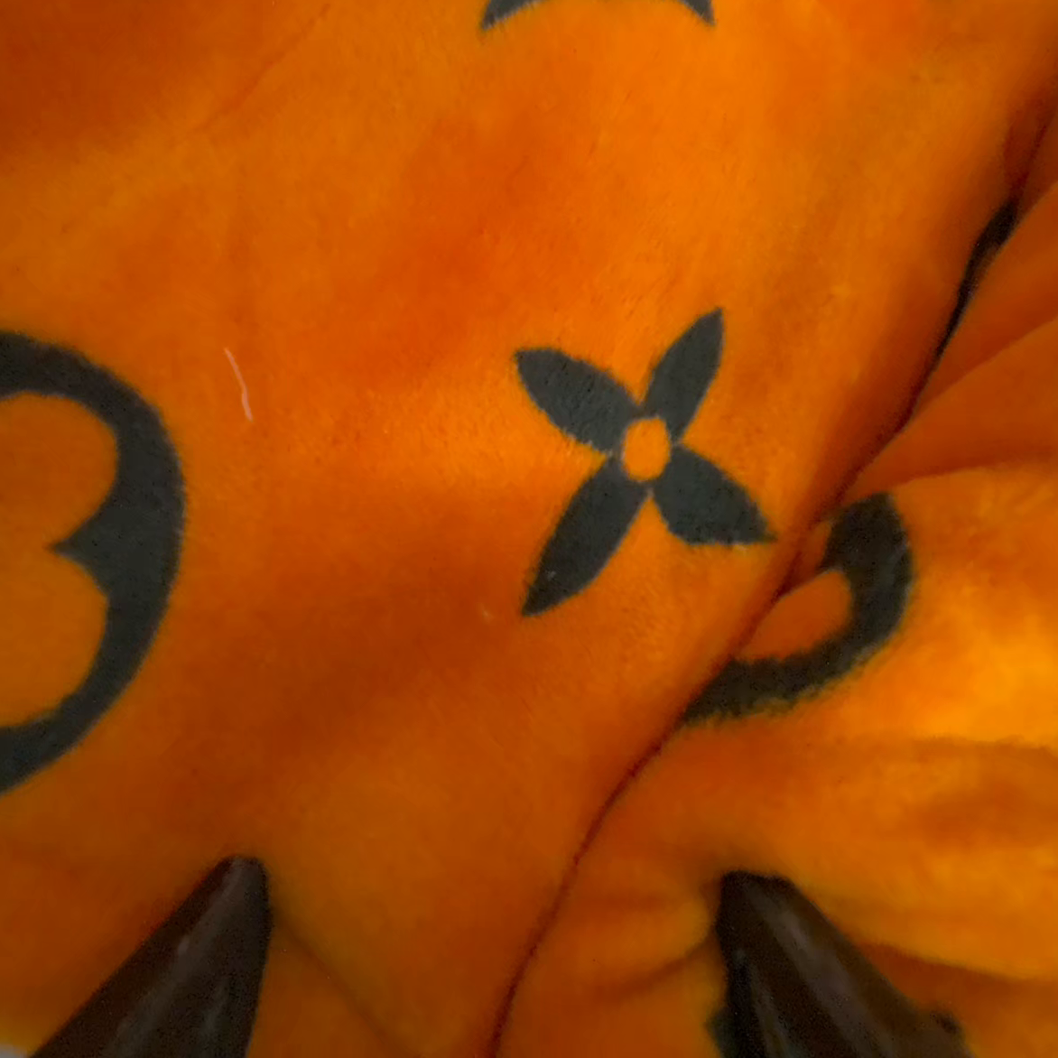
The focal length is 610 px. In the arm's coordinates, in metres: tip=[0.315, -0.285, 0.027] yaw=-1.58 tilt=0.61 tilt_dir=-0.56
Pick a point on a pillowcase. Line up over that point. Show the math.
Pillowcase: at (386, 350)
Going straight down, the gripper lands at: (494, 862)
Offset right in the image ≈ -0.017 m
Offset up in the image ≈ 0.075 m
Image right, in the arm's axes = (cos(yaw), sin(yaw)) = (cos(-1.58), sin(-1.58)) = (-0.009, -1.000)
Image up, in the arm's axes = (-sin(yaw), cos(yaw)) = (1.000, -0.009)
Move = offset right × image right + offset up × image up = -0.017 × (-0.009, -1.000) + 0.075 × (1.000, -0.009) = (0.075, 0.016) m
Target = tip + move = (0.315, -0.285) + (0.075, 0.016) = (0.390, -0.269) m
Length of the move = √(0.075² + 0.016²) = 0.077 m
Lined up to begin with (within 0.02 m)? 0.077 ≥ 0.02, so no
